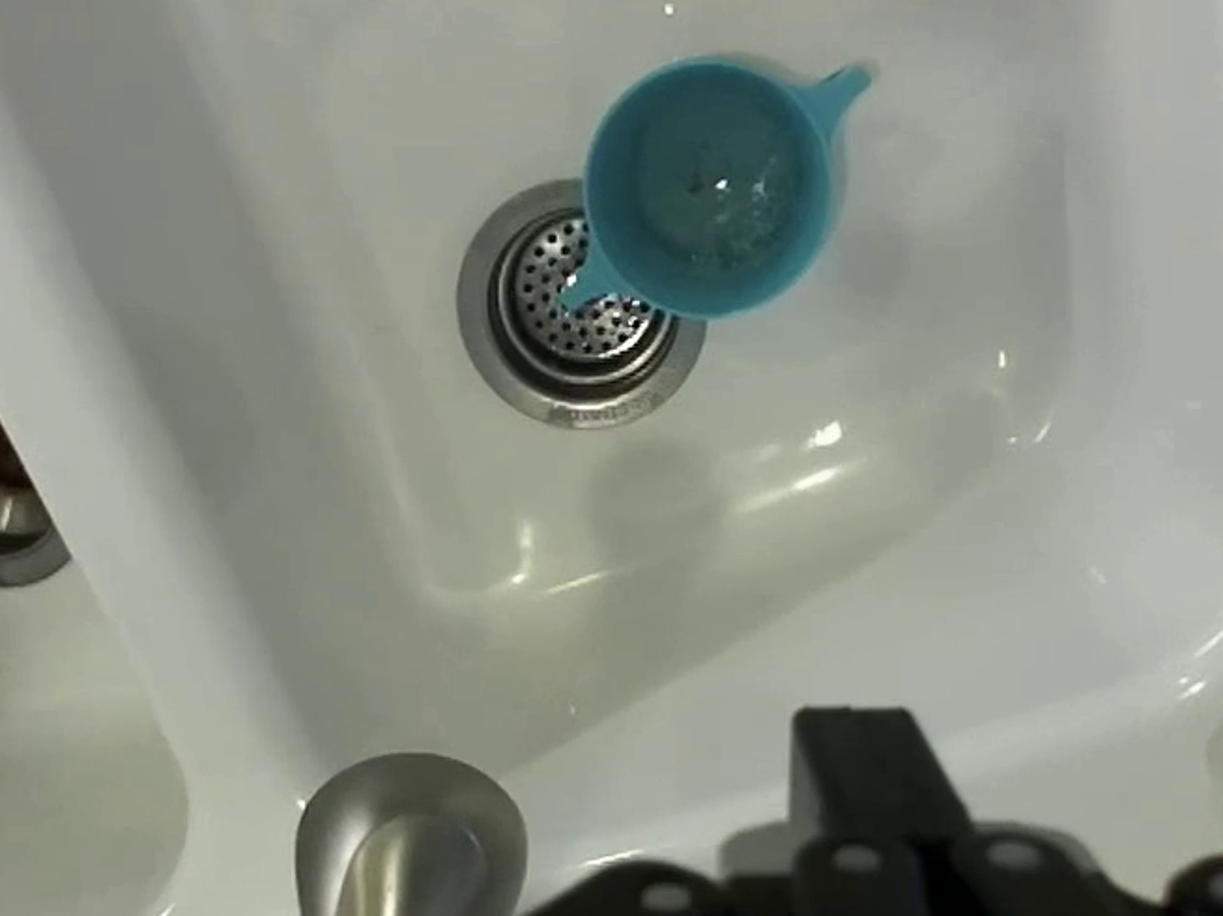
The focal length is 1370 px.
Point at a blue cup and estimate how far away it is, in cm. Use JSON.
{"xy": [715, 141], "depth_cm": 55.1}
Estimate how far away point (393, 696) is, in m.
0.618
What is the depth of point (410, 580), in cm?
66.7
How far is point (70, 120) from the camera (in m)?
0.468
